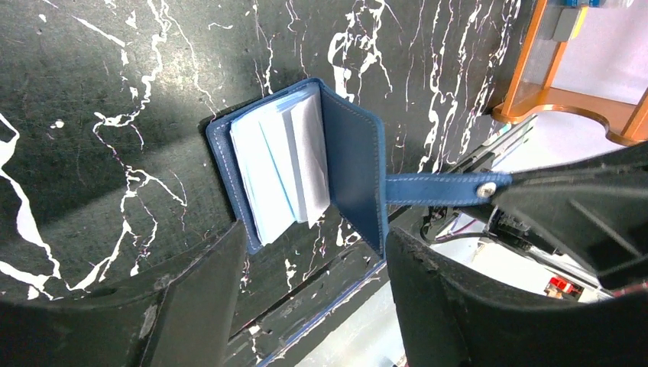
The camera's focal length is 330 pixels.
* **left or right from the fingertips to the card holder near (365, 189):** right
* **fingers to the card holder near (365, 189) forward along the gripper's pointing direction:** 43 millimeters
